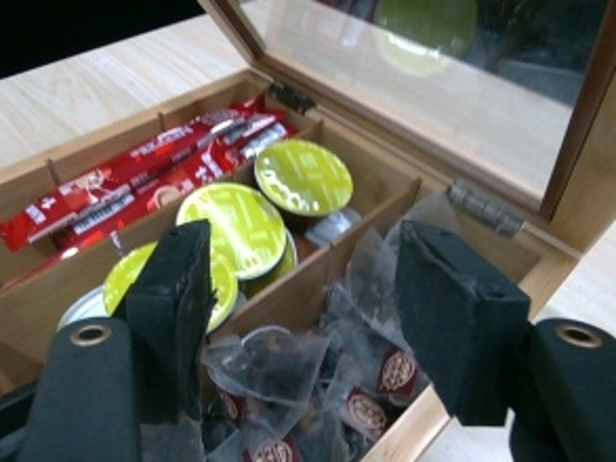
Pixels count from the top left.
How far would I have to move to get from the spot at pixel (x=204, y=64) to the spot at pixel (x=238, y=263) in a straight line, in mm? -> roughly 328 millimetres
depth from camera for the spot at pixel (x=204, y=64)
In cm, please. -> Around 46.4 centimetres.
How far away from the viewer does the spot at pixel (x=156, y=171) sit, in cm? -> About 23.0 centimetres from the camera.
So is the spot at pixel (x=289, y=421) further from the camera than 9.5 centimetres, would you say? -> Yes
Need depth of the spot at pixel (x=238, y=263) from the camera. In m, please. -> That's 0.206 metres.
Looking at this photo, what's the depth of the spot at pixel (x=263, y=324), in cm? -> Roughly 19.7 centimetres.
